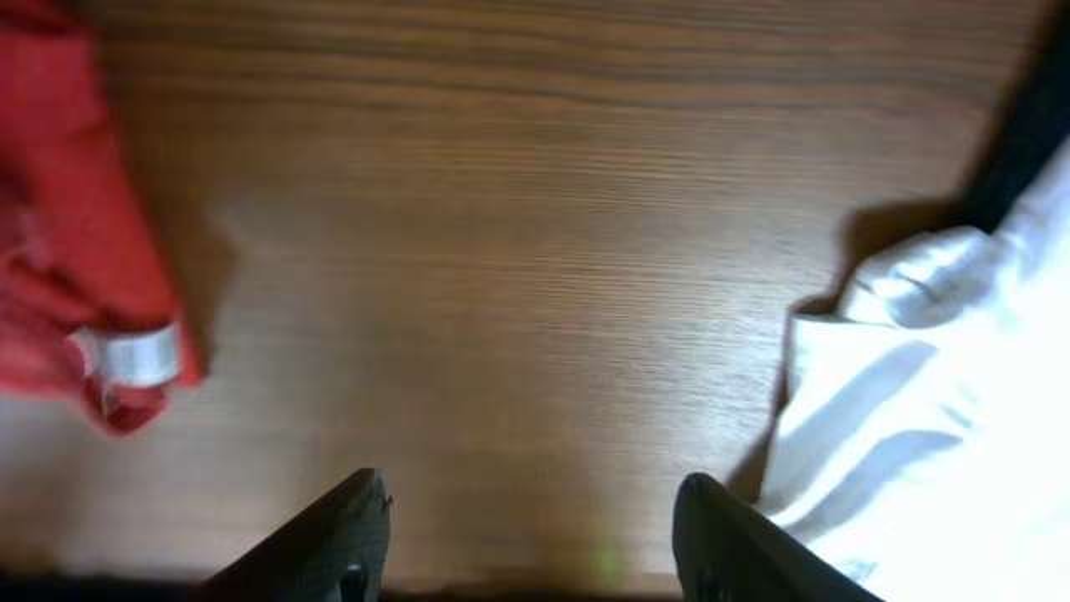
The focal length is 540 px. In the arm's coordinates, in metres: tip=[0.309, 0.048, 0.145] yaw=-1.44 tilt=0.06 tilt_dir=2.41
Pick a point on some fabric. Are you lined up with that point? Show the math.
Fabric: at (87, 290)
Where the gripper would land: (549, 216)
Error right in the picture ~ -0.208 m
Error up in the picture ~ -0.030 m
Picture right, in the arm's axes = (cos(yaw), sin(yaw)) = (cos(-1.44), sin(-1.44)) = (0.130, -0.991)
Picture up, in the arm's axes = (-sin(yaw), cos(yaw)) = (0.991, 0.130)
Move = error right * picture right + error up * picture up = -0.208 * (0.130, -0.991) + (-0.030) * (0.991, 0.130) = (-0.057, 0.202) m
New position = tip + move = (0.309, 0.048) + (-0.057, 0.202) = (0.252, 0.250) m
Length of the move = sqrt((-0.057)**2 + 0.202**2) = 0.210 m
Lined up (within 0.02 m)? 0.210 >= 0.02, so no
